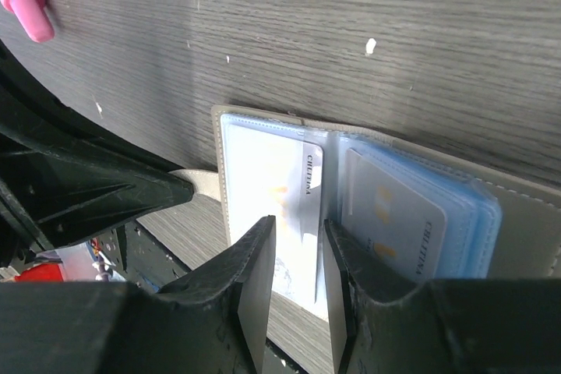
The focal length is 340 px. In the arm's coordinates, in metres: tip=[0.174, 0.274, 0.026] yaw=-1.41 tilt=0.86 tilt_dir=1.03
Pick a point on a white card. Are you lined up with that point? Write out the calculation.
White card: pixel (394, 220)
Spot straight below the gripper: (301, 223)
Offset right in the image ≈ 0.048 m
Offset up in the image ≈ 0.021 m
Image right, in the arm's axes = (cos(yaw), sin(yaw)) = (cos(-1.41), sin(-1.41)) = (0.160, -0.987)
Image up, in the arm's axes = (-sin(yaw), cos(yaw)) = (0.987, 0.160)
Move = offset right × image right + offset up × image up = 0.048 × (0.160, -0.987) + 0.021 × (0.987, 0.160) = (0.028, -0.044) m
New position = tip + move = (0.174, 0.274) + (0.028, -0.044) = (0.202, 0.230) m
Distance to move = √(0.028² + (-0.044)²) = 0.052 m
Lined up (within 0.02 m)? 0.052 ≥ 0.02, so no
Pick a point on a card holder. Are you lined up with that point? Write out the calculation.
Card holder: pixel (548, 222)
Spot straight below the gripper: (301, 223)
Offset right in the image ≈ 0.086 m
Offset up in the image ≈ 0.026 m
Image right, in the arm's axes = (cos(yaw), sin(yaw)) = (cos(-1.41), sin(-1.41)) = (0.160, -0.987)
Image up, in the arm's axes = (-sin(yaw), cos(yaw)) = (0.987, 0.160)
Move = offset right × image right + offset up × image up = 0.086 × (0.160, -0.987) + 0.026 × (0.987, 0.160) = (0.039, -0.081) m
New position = tip + move = (0.174, 0.274) + (0.039, -0.081) = (0.213, 0.193) m
Distance to move = √(0.039² + (-0.081)²) = 0.090 m
Lined up (within 0.02 m)? 0.090 ≥ 0.02, so no
